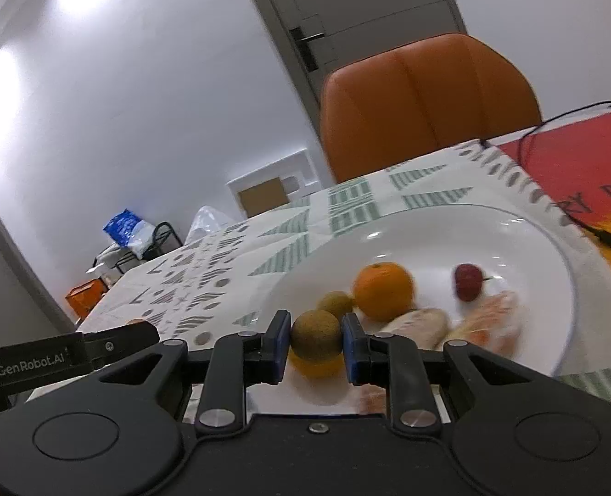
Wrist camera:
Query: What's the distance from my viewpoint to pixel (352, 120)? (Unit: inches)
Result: 25.2 inches
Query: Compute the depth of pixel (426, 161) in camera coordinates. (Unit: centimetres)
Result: 43.6 centimetres
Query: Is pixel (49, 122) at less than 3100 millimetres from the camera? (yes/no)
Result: Yes
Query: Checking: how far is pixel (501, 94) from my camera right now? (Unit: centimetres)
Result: 57.3 centimetres
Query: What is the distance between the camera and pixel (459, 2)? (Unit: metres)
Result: 1.154 metres
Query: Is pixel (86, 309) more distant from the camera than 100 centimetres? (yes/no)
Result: Yes
